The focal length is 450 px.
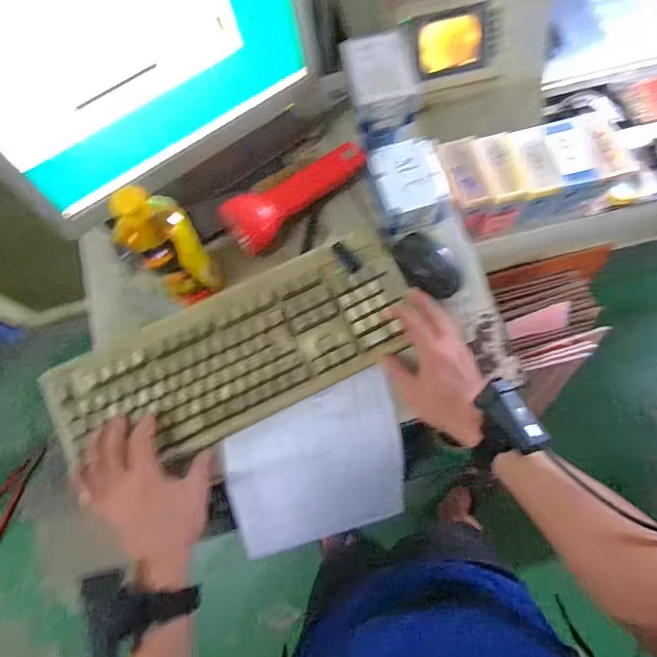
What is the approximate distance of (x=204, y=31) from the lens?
47.6 centimetres

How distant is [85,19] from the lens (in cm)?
41.1

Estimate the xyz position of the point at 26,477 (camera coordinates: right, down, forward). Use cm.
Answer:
(-109.9, 54.2, 162.9)

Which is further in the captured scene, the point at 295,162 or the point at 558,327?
the point at 558,327

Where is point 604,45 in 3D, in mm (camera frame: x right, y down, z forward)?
(697, -713, 1130)

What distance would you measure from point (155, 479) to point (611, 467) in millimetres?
1613

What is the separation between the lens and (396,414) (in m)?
0.54

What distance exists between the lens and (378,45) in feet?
1.86

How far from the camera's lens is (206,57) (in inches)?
19.42

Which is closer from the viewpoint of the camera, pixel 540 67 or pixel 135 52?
pixel 135 52

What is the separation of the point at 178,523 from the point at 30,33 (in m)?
0.48

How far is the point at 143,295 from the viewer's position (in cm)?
62.6

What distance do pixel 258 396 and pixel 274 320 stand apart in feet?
0.31

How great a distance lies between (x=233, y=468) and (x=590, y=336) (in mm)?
856

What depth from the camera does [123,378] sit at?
1.783 ft

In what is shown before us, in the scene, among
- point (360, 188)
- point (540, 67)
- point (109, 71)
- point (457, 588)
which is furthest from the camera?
point (540, 67)

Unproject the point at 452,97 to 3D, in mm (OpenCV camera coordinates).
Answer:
(233, -435, 844)

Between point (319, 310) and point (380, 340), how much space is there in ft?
0.28

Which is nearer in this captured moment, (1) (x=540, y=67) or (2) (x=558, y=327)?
(1) (x=540, y=67)

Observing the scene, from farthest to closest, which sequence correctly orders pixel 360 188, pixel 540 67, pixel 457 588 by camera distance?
pixel 540 67 → pixel 360 188 → pixel 457 588

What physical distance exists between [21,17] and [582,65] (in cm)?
122.1

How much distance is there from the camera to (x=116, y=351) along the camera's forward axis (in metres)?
0.55

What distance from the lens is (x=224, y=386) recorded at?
1.770ft
